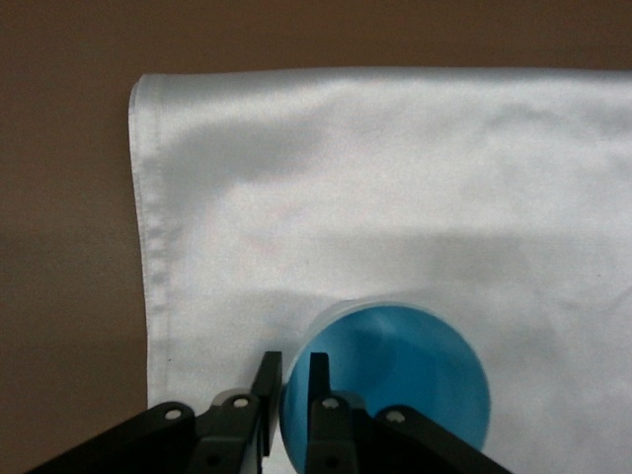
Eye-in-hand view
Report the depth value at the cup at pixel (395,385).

I'd estimate 20.6cm.

